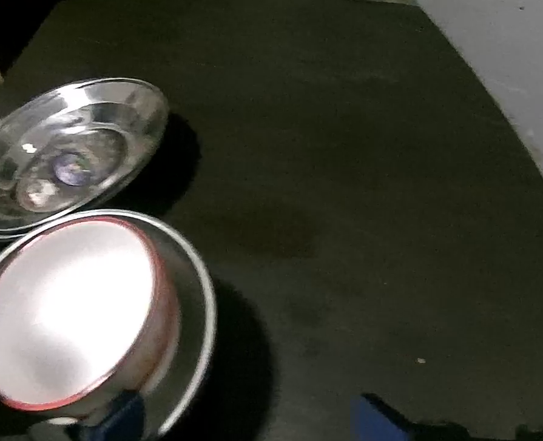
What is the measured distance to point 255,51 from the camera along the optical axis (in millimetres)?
399

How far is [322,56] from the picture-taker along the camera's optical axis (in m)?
0.385

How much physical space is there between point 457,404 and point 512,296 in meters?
0.072

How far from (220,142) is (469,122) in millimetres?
187

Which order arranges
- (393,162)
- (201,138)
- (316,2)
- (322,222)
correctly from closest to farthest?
(322,222), (393,162), (201,138), (316,2)

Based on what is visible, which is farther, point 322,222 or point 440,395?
point 322,222

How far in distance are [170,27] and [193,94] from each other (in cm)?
15.4

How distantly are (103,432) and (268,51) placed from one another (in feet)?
1.221

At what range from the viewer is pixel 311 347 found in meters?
0.208

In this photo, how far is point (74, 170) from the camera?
29.8 cm

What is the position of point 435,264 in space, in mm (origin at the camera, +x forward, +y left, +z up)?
(235, -90, -22)

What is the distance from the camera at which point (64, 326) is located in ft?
0.524

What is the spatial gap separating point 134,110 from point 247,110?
8.5 centimetres

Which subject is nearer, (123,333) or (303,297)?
(123,333)

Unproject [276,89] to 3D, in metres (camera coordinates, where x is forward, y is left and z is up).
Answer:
(0.354, -0.005, 0.106)

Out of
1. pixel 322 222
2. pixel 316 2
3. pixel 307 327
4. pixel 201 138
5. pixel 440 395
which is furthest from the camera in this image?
pixel 316 2

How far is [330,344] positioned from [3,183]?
0.260 m

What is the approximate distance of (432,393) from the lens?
0.619 feet

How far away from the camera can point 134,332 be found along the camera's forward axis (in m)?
0.146

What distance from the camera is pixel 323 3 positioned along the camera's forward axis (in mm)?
469

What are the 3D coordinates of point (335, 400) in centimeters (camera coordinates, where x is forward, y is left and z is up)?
(19.0, -3.0, -8.1)

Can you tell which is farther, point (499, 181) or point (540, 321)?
point (499, 181)

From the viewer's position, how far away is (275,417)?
0.613 ft
